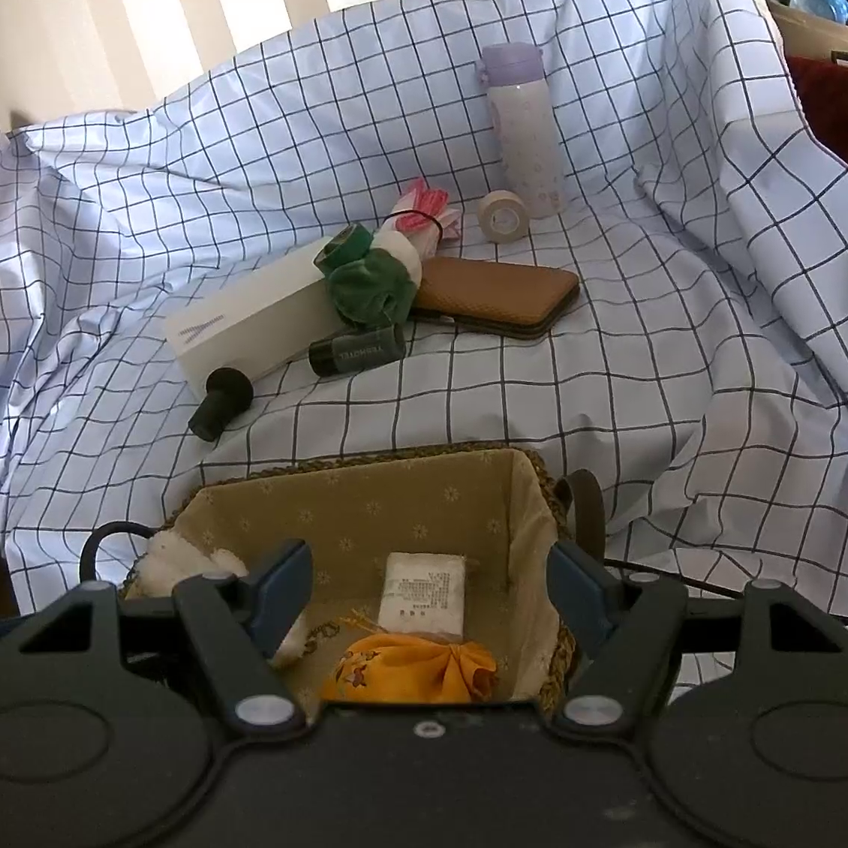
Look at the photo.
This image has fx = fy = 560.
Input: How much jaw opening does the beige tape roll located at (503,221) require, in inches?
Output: 1.8 inches.
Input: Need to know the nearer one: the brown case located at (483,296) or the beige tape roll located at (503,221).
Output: The brown case.
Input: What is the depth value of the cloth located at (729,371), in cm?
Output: 29.2 centimeters.
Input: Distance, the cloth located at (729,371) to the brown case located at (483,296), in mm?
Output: 185 millimeters.
